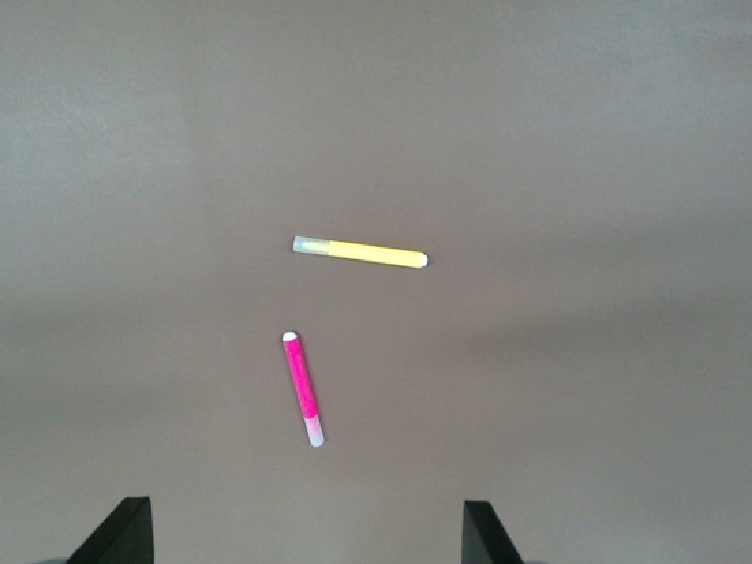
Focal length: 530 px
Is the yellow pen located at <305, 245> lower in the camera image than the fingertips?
No.
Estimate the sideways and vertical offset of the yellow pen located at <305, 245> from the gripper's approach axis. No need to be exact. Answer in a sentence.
The in-plane displacement from the gripper axis to the yellow pen located at <305, 245> amounts to 0.03 m to the left and 0.09 m up.
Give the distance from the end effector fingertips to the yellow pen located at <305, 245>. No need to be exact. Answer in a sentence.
The fingertips are 0.39 m from the yellow pen located at <305, 245>.
